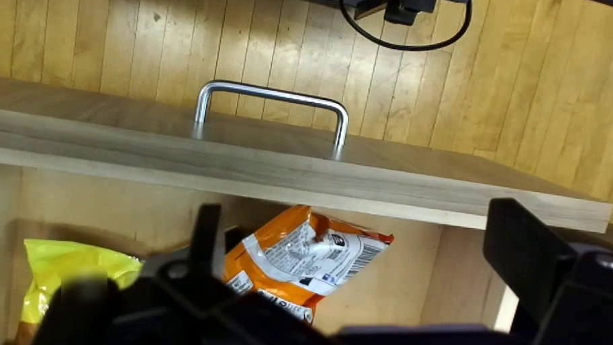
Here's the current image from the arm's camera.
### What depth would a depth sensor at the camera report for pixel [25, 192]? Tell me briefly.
Maybe 14 inches.

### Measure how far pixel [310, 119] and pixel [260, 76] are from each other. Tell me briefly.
About 6 inches, straight-line.

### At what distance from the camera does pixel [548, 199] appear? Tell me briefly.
Approximately 13 inches.

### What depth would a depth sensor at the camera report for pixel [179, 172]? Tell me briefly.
Its depth is about 10 inches.

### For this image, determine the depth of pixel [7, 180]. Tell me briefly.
Depth: 12 inches.

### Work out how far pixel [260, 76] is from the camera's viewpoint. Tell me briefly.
I'd estimate 42 inches.

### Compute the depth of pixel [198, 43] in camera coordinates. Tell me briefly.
Around 40 inches.

